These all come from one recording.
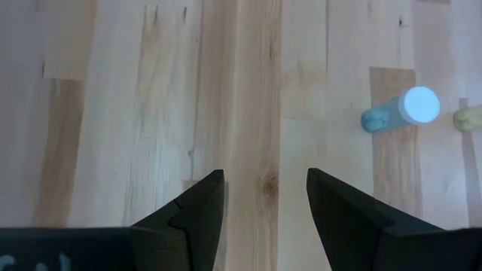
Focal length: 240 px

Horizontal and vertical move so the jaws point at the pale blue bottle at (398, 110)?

right 4.1 inches and up 0.5 inches

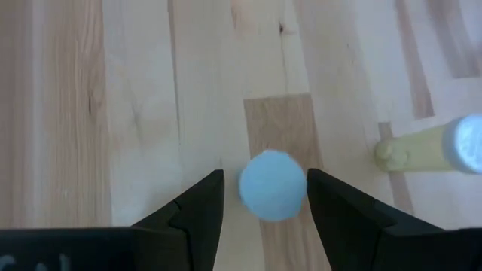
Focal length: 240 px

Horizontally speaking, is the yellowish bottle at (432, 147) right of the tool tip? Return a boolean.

true

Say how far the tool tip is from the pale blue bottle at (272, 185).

0.6 inches

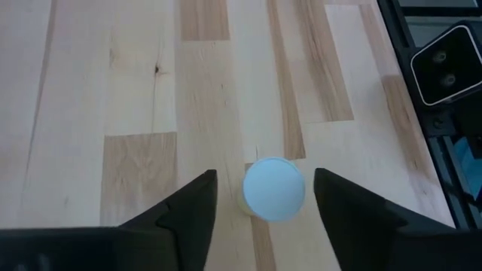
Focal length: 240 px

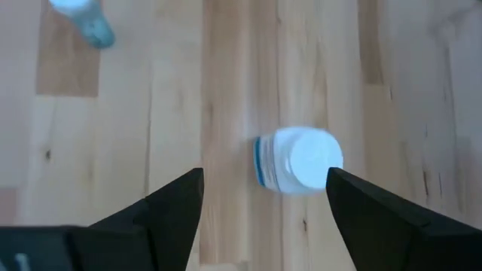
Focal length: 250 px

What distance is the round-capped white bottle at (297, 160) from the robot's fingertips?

1.9 inches

